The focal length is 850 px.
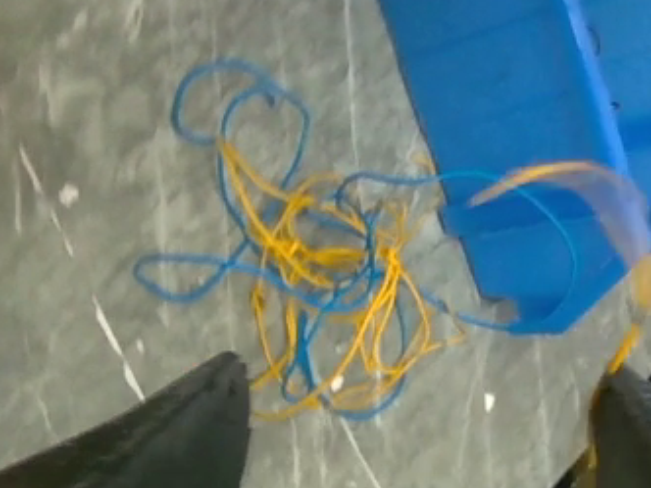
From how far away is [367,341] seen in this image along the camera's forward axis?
1.323 ft

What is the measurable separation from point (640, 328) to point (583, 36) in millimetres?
272

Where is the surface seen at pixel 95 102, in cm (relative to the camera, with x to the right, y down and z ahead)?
(-8.4, -5.2, 33.4)

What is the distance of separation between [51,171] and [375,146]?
0.524 ft

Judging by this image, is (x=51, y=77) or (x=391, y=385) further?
(x=391, y=385)

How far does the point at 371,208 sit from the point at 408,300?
5.1 cm

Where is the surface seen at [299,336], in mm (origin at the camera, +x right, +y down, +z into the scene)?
(-10, 41, 378)

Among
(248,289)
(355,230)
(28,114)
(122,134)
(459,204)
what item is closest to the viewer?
(28,114)

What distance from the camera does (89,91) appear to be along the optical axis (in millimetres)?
333

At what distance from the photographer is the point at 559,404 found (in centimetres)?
49.3

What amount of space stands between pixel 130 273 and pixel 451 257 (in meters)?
0.179

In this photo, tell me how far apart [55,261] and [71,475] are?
0.769 feet

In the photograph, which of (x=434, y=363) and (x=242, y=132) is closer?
(x=242, y=132)

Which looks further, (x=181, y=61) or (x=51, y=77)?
(x=181, y=61)

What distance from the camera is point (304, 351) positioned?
378 mm

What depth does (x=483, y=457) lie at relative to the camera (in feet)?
1.460

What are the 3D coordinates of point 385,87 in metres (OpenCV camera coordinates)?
(0.031, -0.079, 0.430)

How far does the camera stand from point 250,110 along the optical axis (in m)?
0.377

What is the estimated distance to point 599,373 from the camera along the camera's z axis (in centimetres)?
52.3

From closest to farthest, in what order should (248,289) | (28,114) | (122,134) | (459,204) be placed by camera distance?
(28,114) → (122,134) → (248,289) → (459,204)

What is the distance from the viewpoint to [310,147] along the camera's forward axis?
15.56 inches

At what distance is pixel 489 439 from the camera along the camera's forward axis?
0.449 meters

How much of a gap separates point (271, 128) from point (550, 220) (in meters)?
0.135
